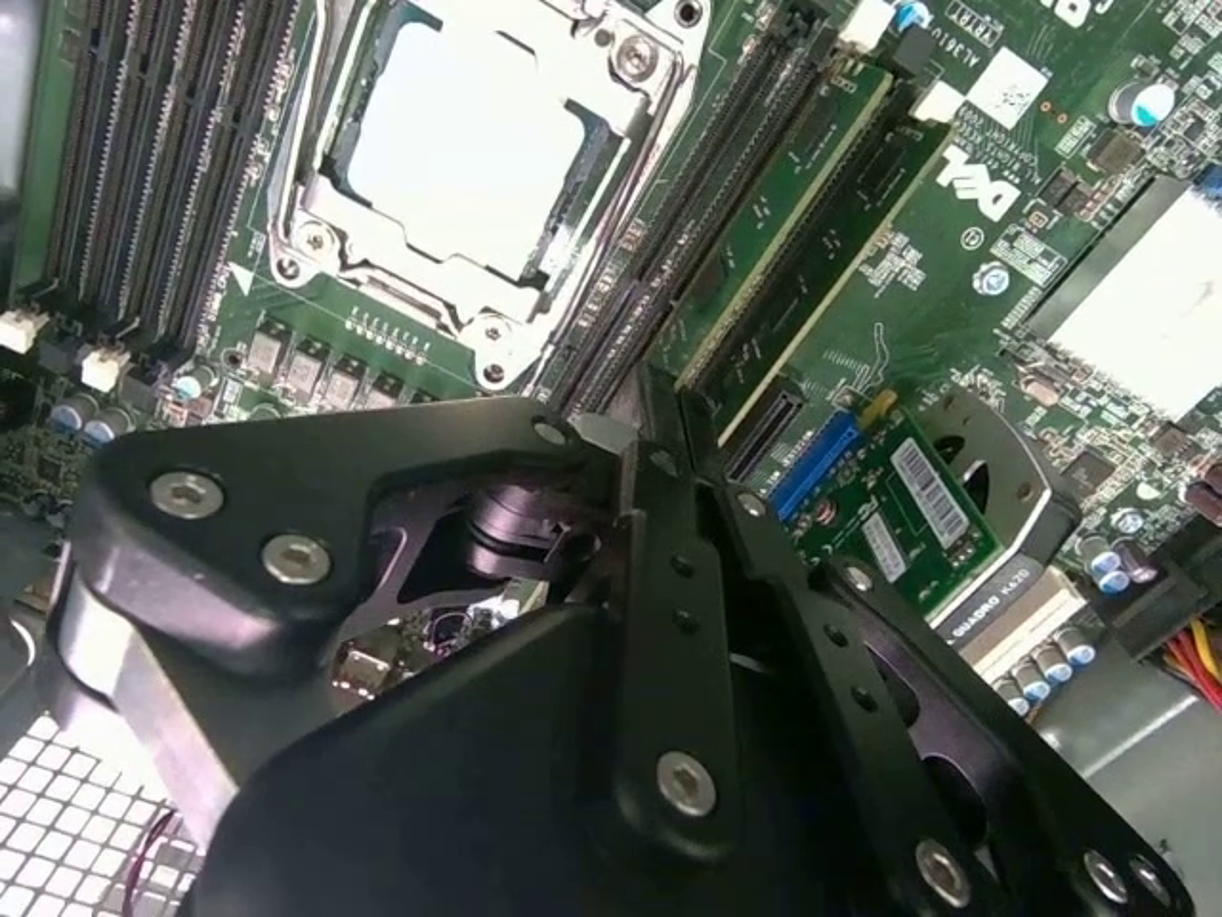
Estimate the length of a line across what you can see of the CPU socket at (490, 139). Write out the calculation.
Real size ≈ 6.9 cm
Edges: (336, 59), (629, 211)
Apparent size = √((629 - 336)² + (211 - 59)²) = 330 px
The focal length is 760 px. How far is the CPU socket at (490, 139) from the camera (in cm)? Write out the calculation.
Distance from the camera = focal length · real size / apparent size = 760 · 6.9 / 330 = 15.9 cm
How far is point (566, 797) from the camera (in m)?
0.064
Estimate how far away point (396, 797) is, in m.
0.058
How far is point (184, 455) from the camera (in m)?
0.076
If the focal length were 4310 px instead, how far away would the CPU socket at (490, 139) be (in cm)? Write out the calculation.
Distance from the camera = focal length · real size / apparent size = 4310 · 6.9 / 330 = 90.1 cm
